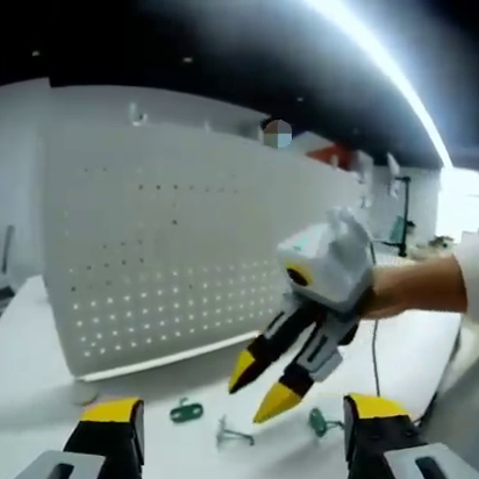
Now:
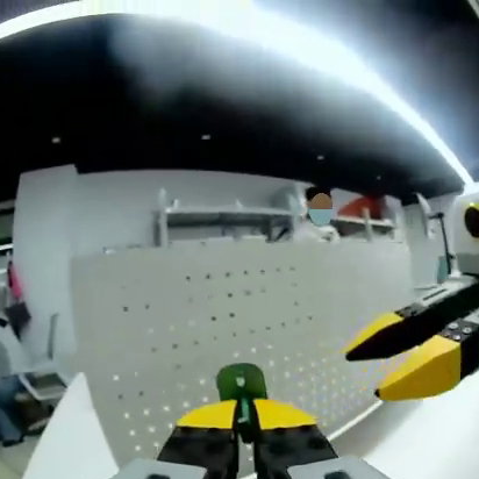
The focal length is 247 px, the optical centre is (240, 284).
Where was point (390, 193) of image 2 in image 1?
[363, 149]
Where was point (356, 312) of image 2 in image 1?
[292, 216]
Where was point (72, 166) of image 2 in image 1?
[46, 80]
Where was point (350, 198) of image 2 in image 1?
[322, 144]
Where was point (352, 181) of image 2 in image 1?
[328, 129]
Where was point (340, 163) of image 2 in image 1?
[318, 109]
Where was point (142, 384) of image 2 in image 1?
[89, 238]
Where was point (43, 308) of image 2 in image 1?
[0, 223]
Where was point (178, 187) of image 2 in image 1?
[149, 105]
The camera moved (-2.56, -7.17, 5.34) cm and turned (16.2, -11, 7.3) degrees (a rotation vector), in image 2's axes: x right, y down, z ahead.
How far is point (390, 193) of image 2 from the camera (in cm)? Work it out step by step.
Same point in image 1: (363, 149)
Lens distortion: too large to triangulate
Depth ≈ 413.6 cm
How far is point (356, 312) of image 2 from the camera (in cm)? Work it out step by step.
Same point in image 1: (292, 216)
Lens distortion: too large to triangulate
Depth ≈ 42.1 cm
